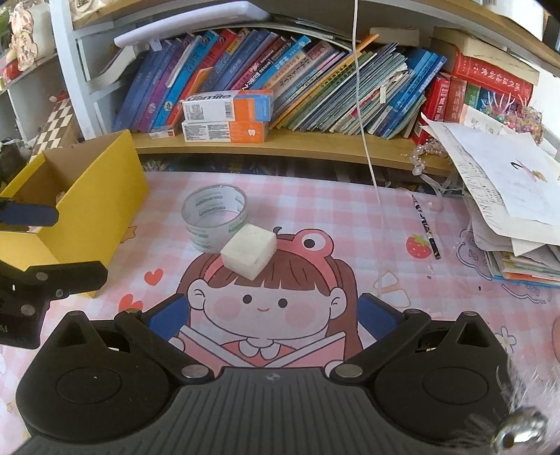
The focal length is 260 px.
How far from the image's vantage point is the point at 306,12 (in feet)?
1.313

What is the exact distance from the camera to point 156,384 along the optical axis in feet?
0.160

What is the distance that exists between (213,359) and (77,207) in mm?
225

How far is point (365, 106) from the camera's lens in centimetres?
39.3

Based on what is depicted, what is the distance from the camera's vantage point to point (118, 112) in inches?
18.64

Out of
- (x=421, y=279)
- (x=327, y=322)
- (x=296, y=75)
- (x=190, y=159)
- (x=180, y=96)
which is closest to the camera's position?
(x=327, y=322)

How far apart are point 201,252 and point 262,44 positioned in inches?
13.05

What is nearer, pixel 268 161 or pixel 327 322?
pixel 327 322

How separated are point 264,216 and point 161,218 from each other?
5.98 inches

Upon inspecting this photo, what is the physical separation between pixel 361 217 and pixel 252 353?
23.0 centimetres

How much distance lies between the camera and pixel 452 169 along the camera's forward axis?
0.360 m

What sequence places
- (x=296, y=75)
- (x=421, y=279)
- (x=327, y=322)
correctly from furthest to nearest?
1. (x=296, y=75)
2. (x=421, y=279)
3. (x=327, y=322)

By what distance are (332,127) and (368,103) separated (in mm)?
80

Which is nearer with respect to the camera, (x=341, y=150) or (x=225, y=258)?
(x=225, y=258)

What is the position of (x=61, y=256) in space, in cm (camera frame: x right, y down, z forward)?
(-22.5, 2.5, 21.4)

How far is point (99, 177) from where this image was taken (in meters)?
0.276

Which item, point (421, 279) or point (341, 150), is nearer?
point (421, 279)

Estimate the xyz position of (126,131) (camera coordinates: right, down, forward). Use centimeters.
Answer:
(-21.1, -14.8, 32.0)

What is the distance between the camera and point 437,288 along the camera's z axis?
10.25 inches

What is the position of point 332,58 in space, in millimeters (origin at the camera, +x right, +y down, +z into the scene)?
(100, -284, 348)

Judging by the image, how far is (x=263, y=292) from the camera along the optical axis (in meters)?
0.275

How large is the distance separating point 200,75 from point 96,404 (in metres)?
0.456

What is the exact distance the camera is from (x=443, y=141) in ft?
0.781
